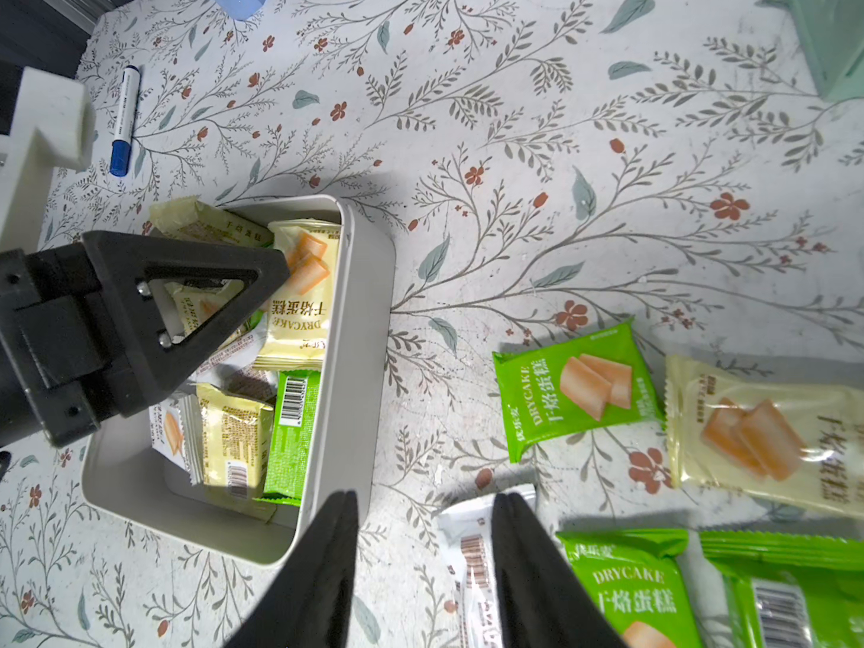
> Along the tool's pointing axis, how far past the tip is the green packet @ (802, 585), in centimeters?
2.5 centimeters.
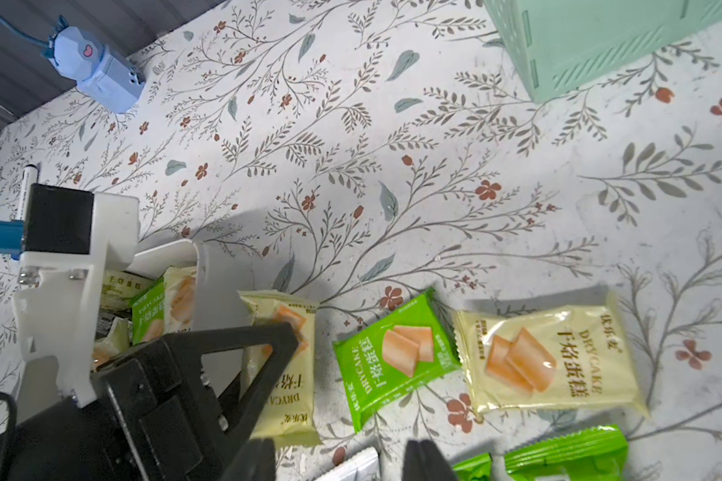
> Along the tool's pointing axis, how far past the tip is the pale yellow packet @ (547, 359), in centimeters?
10.0 centimeters.
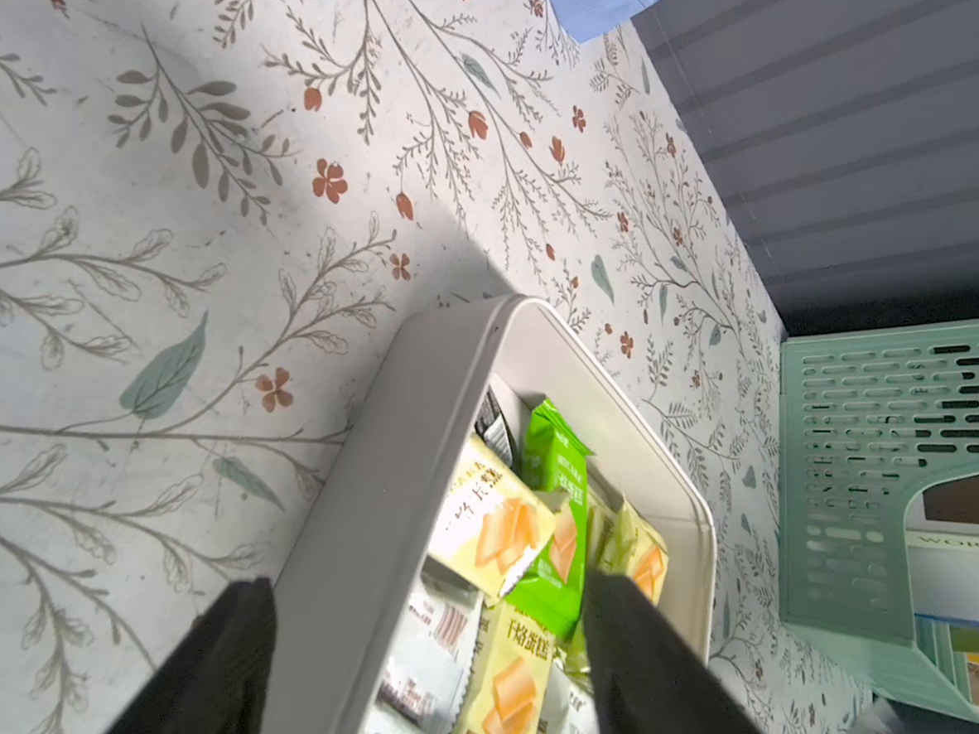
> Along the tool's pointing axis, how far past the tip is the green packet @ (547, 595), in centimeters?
9.3 centimeters.
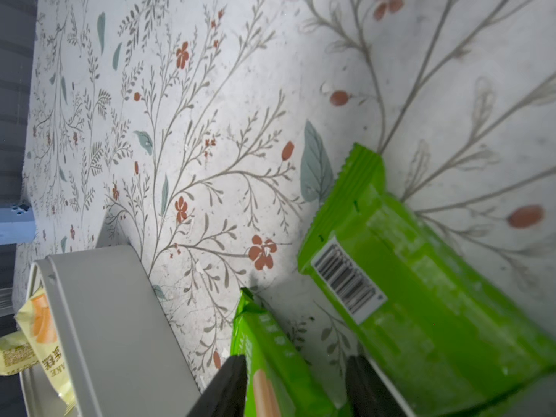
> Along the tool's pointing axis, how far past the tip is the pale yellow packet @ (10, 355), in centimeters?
8.4 centimeters.
